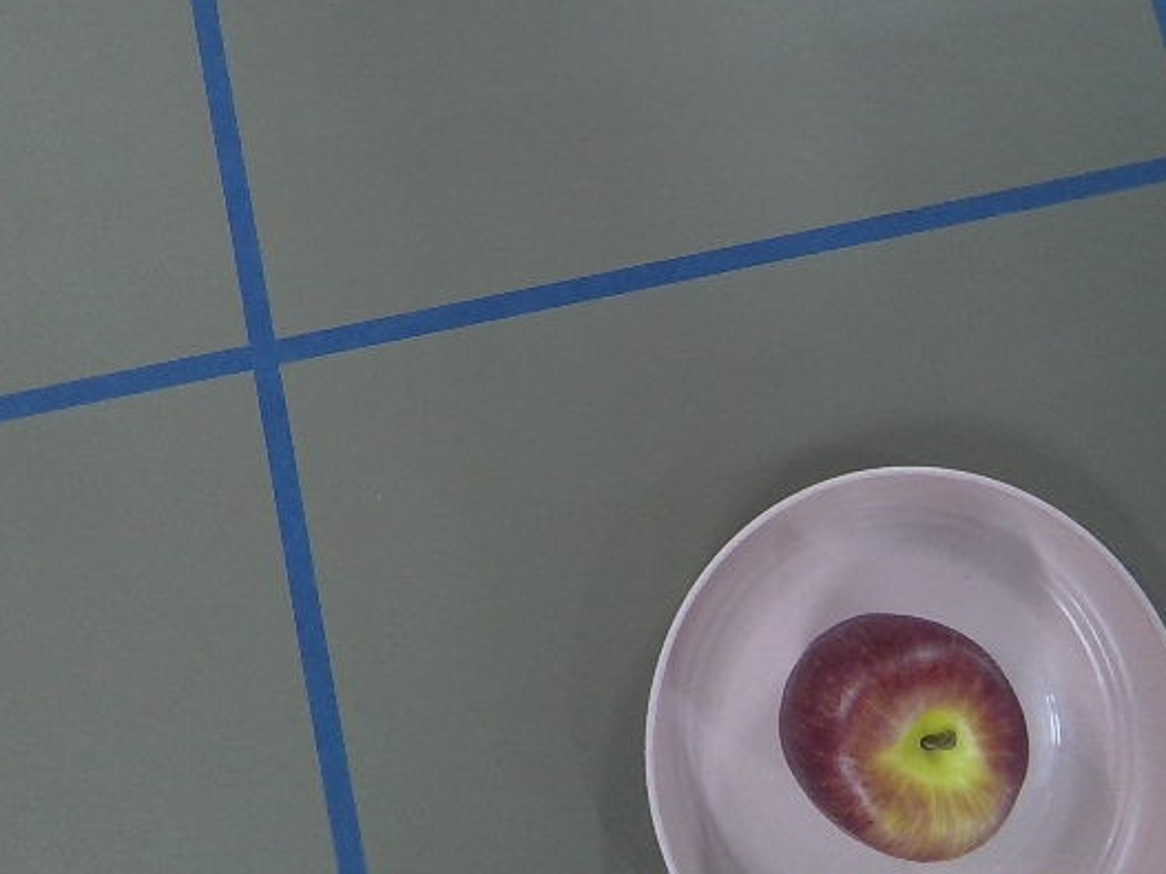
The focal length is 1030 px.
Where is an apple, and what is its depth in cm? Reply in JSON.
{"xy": [903, 735], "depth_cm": 32.0}
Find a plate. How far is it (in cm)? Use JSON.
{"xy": [961, 552], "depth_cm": 39.3}
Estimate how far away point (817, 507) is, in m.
0.382
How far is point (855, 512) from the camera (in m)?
0.388
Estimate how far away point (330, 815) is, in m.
0.375
